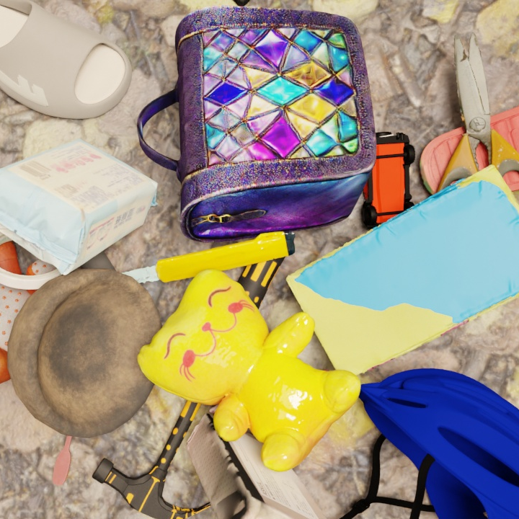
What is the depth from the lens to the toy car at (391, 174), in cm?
69.3
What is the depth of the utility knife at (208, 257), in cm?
68.0
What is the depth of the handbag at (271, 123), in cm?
65.7
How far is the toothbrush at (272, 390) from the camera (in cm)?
67.3
